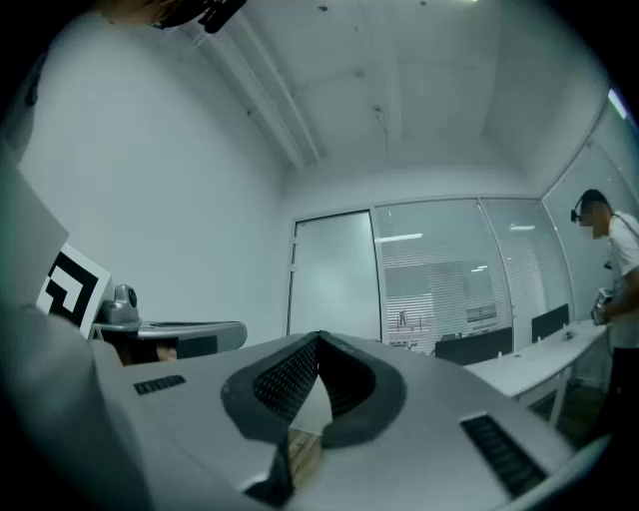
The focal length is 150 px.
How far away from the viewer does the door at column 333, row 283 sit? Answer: 140 cm, roughly.
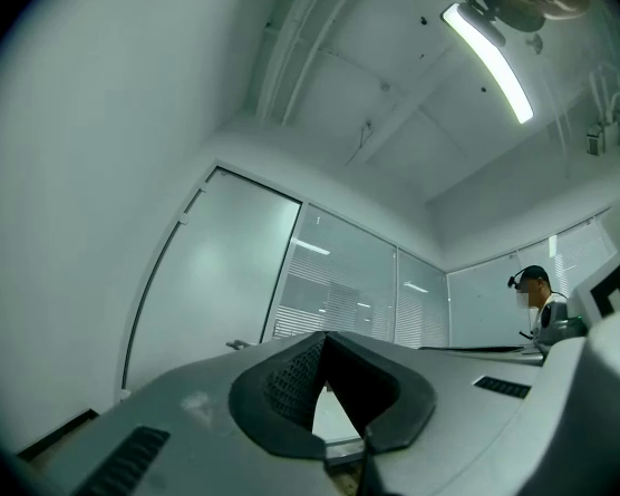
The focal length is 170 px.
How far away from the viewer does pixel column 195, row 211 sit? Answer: 120 cm, roughly.
